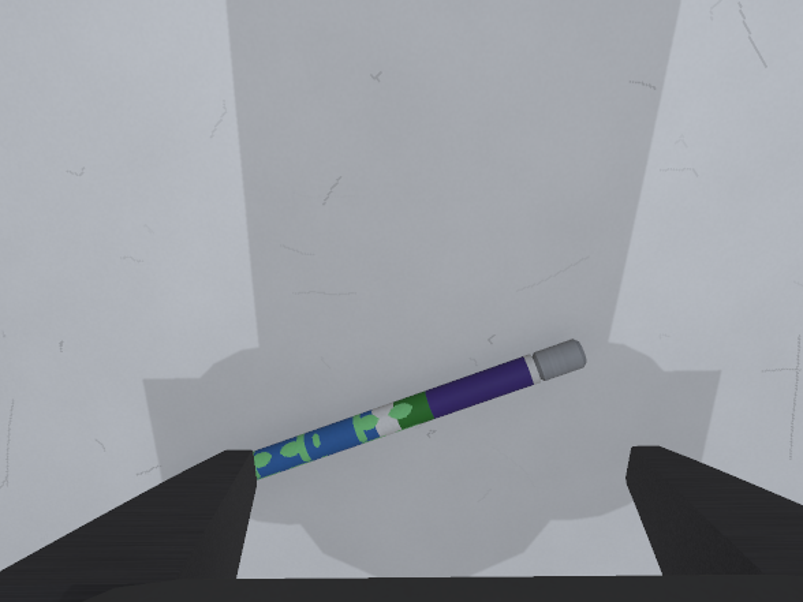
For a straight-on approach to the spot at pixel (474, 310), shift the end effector 1 cm right and 3 cm up.
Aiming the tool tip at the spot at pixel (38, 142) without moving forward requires 9 cm left and 6 cm up.
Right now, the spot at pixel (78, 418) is 9 cm from the gripper tips.
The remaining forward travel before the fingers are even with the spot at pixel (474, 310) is 2 cm.
